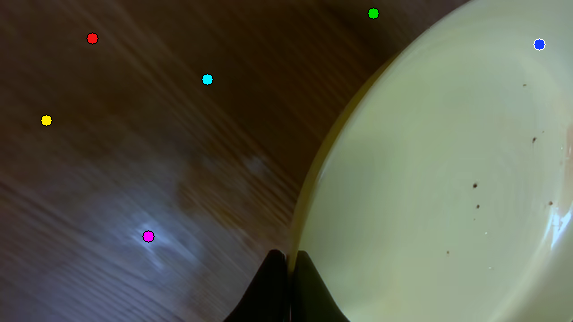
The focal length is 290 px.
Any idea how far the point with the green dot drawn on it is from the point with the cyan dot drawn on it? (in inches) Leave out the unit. 5.7
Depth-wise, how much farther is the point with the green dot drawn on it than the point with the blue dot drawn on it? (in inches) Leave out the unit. 4.9
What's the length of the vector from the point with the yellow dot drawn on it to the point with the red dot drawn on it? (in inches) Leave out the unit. 2.9
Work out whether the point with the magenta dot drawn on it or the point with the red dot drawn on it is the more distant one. point with the magenta dot drawn on it
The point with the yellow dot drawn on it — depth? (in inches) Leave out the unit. 8.8
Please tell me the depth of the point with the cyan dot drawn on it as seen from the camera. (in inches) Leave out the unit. 9.1
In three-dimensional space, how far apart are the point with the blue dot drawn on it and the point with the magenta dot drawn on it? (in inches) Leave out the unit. 11.3
